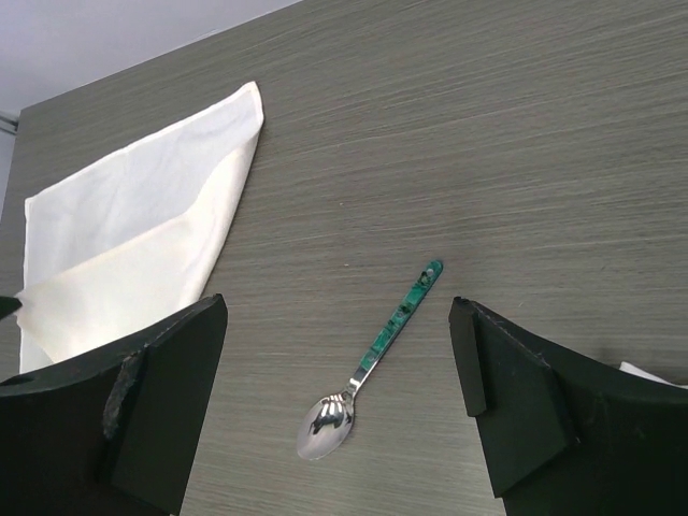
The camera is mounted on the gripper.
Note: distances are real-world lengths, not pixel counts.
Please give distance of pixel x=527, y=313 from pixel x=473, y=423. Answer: around 9.9 centimeters
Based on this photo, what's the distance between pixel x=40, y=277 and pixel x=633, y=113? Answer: around 78.0 centimeters
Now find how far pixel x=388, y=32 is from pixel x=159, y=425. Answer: around 44.8 centimeters
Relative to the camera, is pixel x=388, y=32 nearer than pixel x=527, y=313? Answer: nope
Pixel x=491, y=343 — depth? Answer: around 11.4 centimeters
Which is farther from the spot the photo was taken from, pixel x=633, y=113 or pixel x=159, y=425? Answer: pixel x=633, y=113
